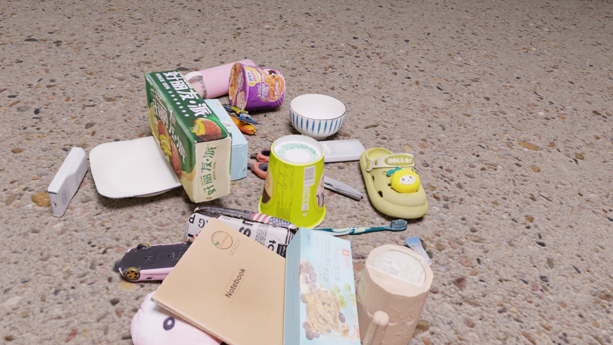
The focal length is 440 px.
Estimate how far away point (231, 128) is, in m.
0.782
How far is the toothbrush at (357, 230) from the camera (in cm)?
68.6
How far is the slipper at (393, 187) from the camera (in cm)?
76.6
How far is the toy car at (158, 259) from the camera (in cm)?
58.7
